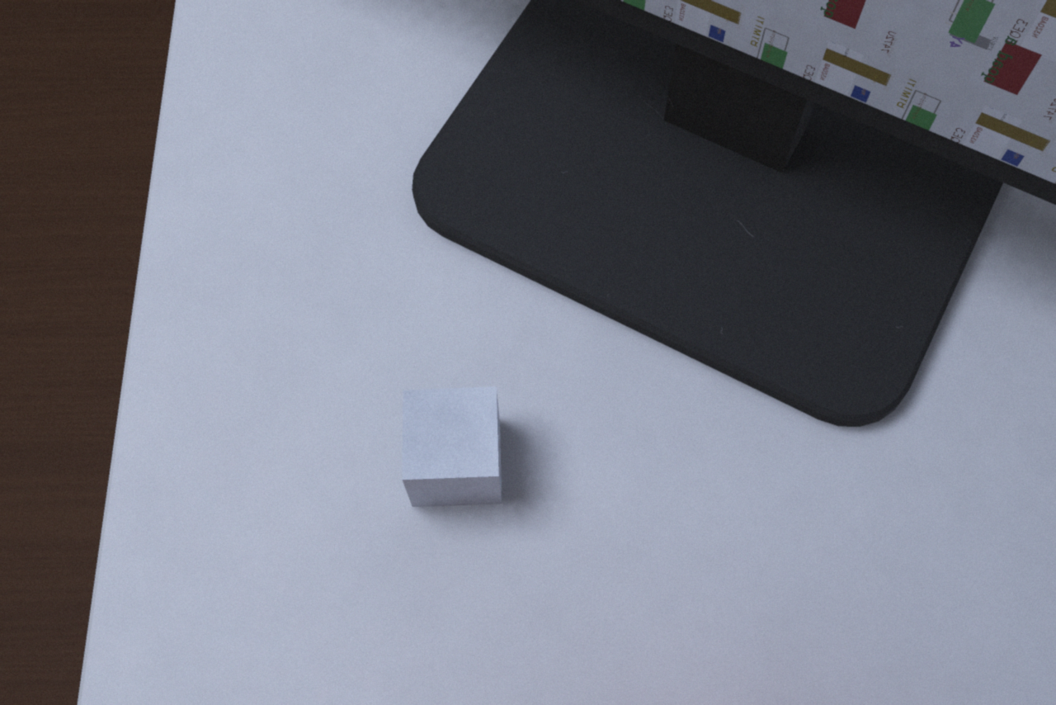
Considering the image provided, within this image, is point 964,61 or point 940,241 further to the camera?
point 940,241

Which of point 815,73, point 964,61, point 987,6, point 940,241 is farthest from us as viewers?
point 940,241

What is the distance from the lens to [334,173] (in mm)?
495

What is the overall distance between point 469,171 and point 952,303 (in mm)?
205

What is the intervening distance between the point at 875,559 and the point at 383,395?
19.7 centimetres

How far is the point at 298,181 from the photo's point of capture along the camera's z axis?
1.619ft

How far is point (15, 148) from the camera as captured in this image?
1.54 m

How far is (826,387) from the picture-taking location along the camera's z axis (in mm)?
441

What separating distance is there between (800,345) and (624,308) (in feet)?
0.23

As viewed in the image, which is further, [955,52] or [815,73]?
[815,73]

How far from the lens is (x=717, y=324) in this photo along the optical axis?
0.45 metres

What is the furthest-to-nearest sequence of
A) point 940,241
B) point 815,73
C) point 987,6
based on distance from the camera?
point 940,241 → point 815,73 → point 987,6

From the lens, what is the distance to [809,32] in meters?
0.39

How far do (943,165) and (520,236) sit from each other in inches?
7.06

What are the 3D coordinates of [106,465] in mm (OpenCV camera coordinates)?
(-496, 133, 1354)

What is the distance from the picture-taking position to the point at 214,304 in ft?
1.54

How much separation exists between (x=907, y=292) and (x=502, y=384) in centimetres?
16.5

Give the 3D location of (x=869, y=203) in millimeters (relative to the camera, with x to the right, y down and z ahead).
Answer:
(141, -61, 473)

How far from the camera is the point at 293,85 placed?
0.51 metres

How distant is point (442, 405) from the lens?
414mm

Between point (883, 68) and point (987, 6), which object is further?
point (883, 68)

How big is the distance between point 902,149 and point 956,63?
0.387 feet

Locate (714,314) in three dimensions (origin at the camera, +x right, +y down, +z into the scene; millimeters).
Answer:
(73, -15, 454)
